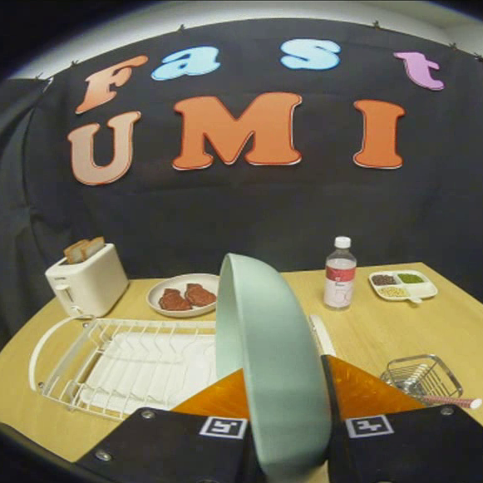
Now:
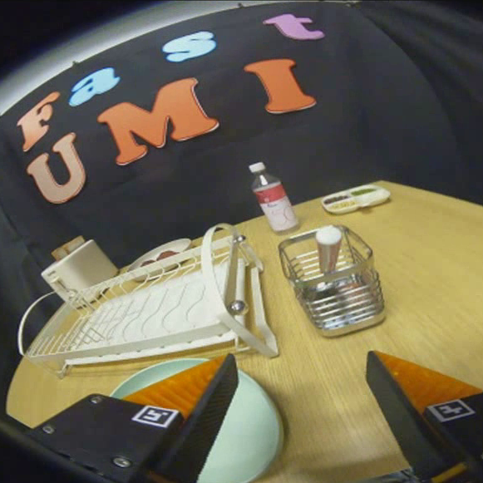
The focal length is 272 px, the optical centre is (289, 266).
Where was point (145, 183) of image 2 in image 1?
[190, 197]
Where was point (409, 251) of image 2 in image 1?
[455, 370]
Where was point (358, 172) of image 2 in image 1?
[400, 248]
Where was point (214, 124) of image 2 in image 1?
[296, 158]
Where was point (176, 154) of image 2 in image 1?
[240, 177]
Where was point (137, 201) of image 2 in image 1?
[176, 216]
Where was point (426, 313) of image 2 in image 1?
hidden
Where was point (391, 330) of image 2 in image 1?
hidden
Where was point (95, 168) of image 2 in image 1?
[144, 161]
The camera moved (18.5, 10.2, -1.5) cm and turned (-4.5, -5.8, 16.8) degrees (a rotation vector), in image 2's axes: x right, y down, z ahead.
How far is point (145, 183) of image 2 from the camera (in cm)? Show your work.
Match in image 1: (190, 197)
Lens distortion: too large to triangulate
Depth by eye ≈ 68.9 cm
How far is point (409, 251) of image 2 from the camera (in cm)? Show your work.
Match in image 1: (455, 370)
Lens distortion: too large to triangulate
Depth by eye ≈ 35.6 cm
